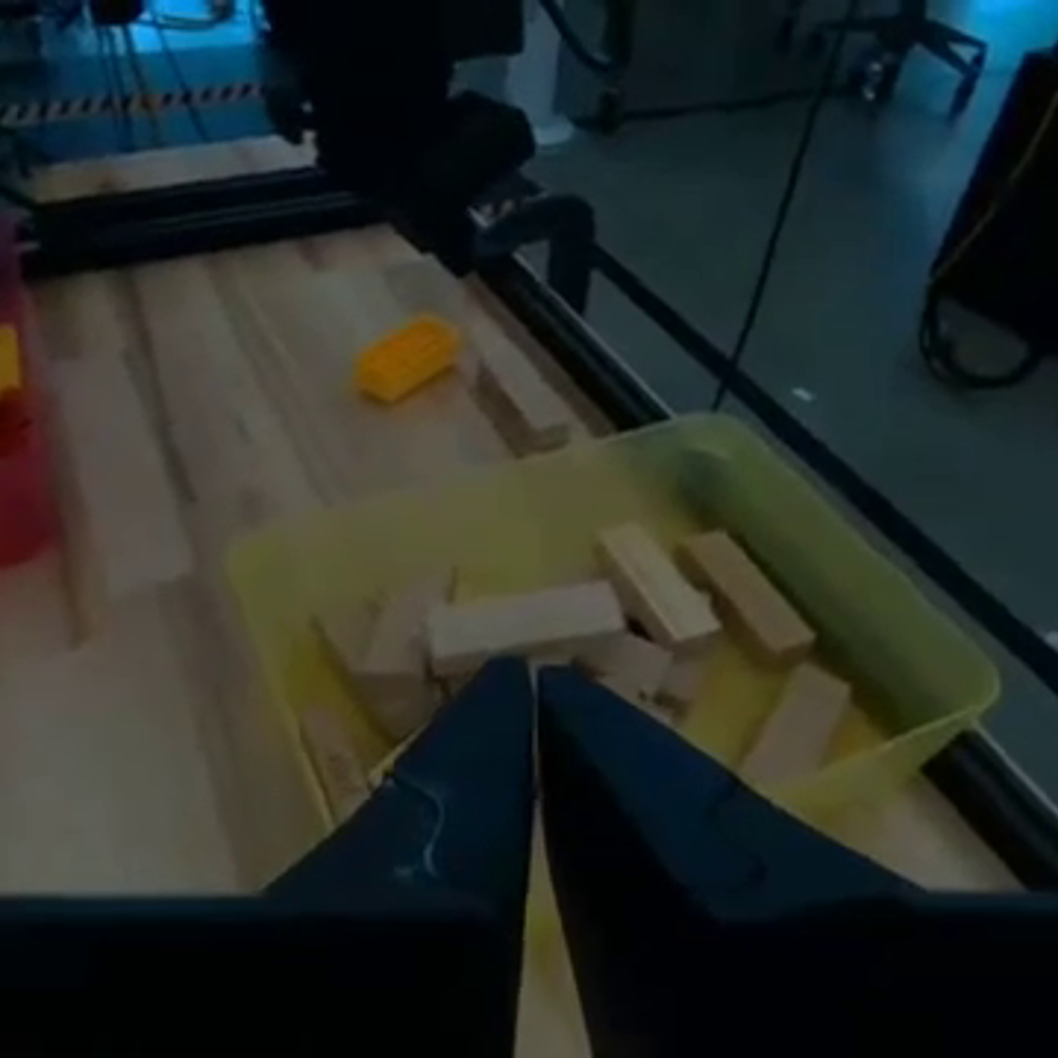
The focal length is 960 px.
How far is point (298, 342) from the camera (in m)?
0.604
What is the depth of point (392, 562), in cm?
42.5
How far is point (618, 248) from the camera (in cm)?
253.9
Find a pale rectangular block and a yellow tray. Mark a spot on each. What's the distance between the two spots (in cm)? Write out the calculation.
Pale rectangular block: at (553, 618), depth: about 37.3 cm
Yellow tray: at (686, 474), depth: about 47.6 cm
Offset in the image plane: about 9.9 cm
Depth offset = 47.6 - 37.3 = 10.3 cm
Total distance = sqrt(offset in the image plane^2 + depth offset^2) = sqrt(9.9^2 + 10.3^2) = 14.3 cm
